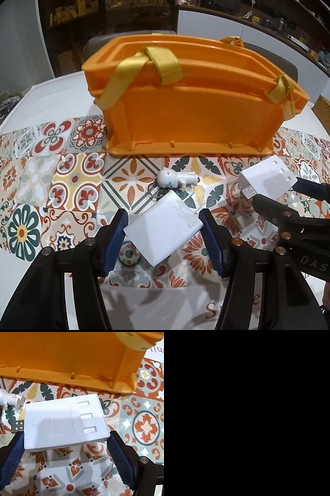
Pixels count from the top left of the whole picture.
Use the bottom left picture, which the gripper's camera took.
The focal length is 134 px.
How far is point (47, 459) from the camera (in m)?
0.16
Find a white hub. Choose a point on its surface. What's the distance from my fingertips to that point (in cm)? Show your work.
Where the fingertips would meet: at (67, 435), depth: about 12.9 cm
White hub: at (64, 422), depth: about 11.5 cm
Forward = object depth - fingertip depth = 11.5 - 12.9 = -1.4 cm
Right of the fingertips: about -0.3 cm
Down from the fingertips: about -1.6 cm
Distance = sqrt(forward^2 + right^2 + down^2) = sqrt((-1.4)^2 + (-0.3)^2 + (-1.6)^2) = 2.1 cm
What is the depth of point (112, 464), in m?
0.15
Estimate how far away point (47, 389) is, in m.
0.21
